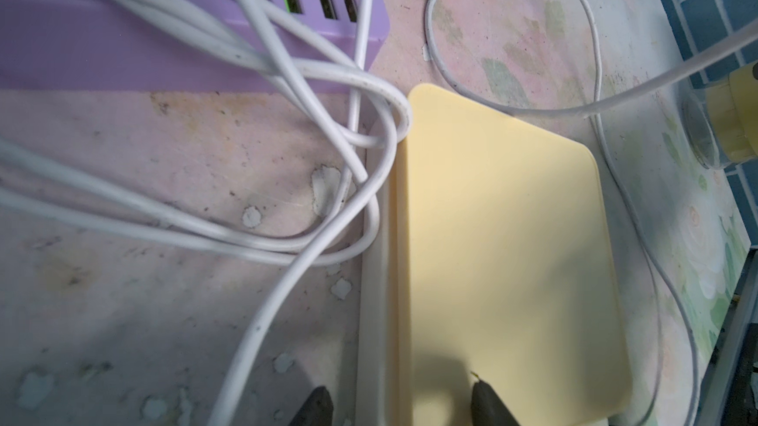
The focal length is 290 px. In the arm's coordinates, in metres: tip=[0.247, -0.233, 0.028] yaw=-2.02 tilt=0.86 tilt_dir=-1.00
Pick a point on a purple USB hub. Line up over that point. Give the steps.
Purple USB hub: at (127, 47)
Where the gripper would land: (400, 388)
Offset right in the image ≈ -0.082 m
Offset up in the image ≈ 0.087 m
Image right, in the arm's axes = (cos(yaw), sin(yaw)) = (cos(-2.02), sin(-2.02)) = (-0.434, -0.901)
Image up, in the arm's axes = (-sin(yaw), cos(yaw)) = (0.901, -0.434)
Move = offset right × image right + offset up × image up = -0.082 × (-0.434, -0.901) + 0.087 × (0.901, -0.434) = (0.114, 0.036) m
Target = tip + move = (0.247, -0.233) + (0.114, 0.036) = (0.361, -0.197) m
Distance to move = √(0.114² + 0.036²) = 0.120 m
Lined up already (within 0.02 m)? 0.120 ≥ 0.02, so no
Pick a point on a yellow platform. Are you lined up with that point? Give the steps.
Yellow platform: at (503, 231)
Where the gripper would land: (400, 388)
Offset right in the image ≈ 0.045 m
Offset up in the image ≈ 0.051 m
Image right, in the arm's axes = (cos(yaw), sin(yaw)) = (cos(-2.02), sin(-2.02)) = (-0.434, -0.901)
Image up, in the arm's axes = (-sin(yaw), cos(yaw)) = (0.901, -0.434)
Move = offset right × image right + offset up × image up = 0.045 × (-0.434, -0.901) + 0.051 × (0.901, -0.434) = (0.026, -0.063) m
Target = tip + move = (0.247, -0.233) + (0.026, -0.063) = (0.273, -0.296) m
Distance to move = √(0.026² + (-0.063)²) = 0.068 m
Lined up (within 0.02 m)? 0.068 ≥ 0.02, so no
